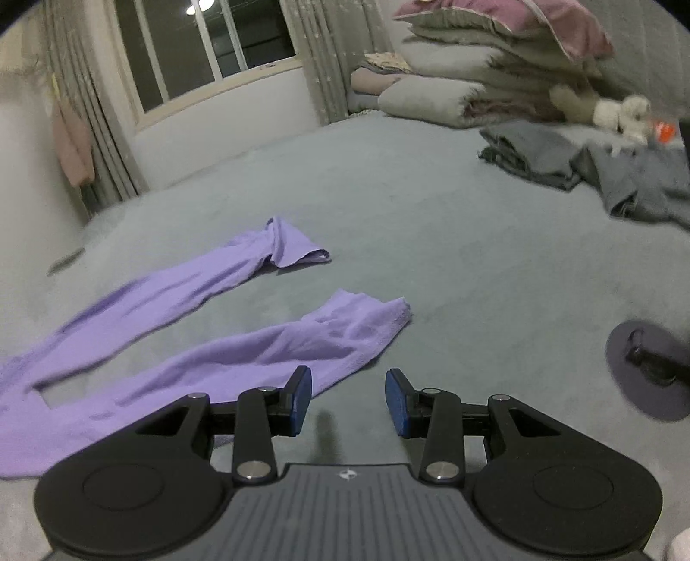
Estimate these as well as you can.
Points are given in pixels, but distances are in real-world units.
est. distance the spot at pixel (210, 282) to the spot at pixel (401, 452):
27.7 cm
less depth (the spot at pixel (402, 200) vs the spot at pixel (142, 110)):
the spot at pixel (402, 200)
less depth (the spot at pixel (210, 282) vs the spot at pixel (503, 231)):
the spot at pixel (503, 231)
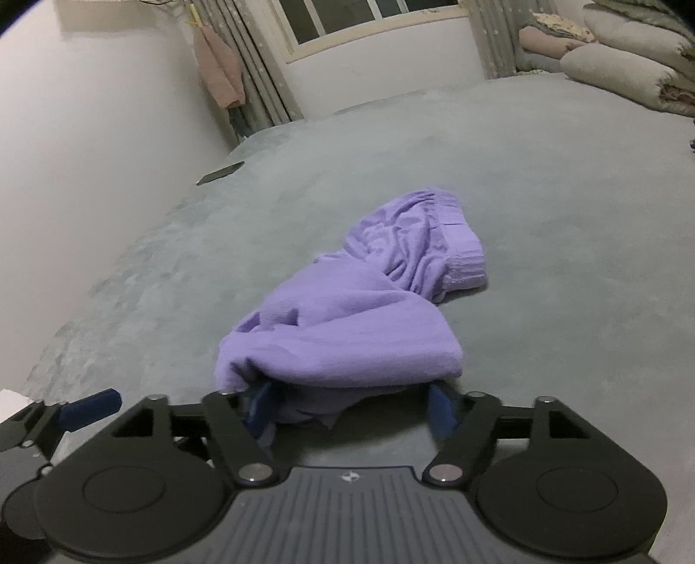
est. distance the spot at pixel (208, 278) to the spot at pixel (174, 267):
13.0 cm
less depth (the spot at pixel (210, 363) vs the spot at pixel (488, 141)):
the spot at pixel (210, 363)
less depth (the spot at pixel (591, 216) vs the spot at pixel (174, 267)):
the spot at pixel (591, 216)
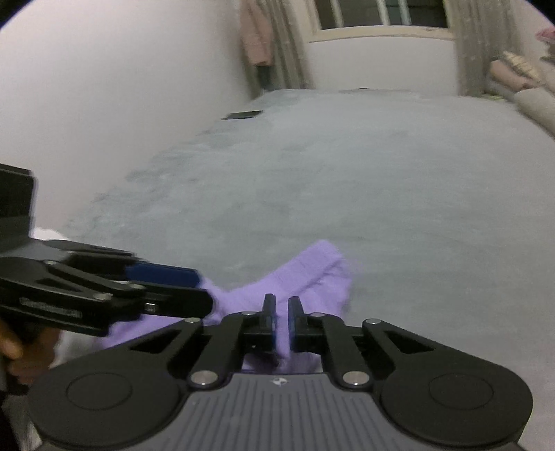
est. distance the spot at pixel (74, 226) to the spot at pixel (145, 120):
117.3 cm
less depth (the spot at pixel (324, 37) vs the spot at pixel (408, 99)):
the spot at pixel (408, 99)
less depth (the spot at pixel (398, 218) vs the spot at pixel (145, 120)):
the spot at pixel (398, 218)
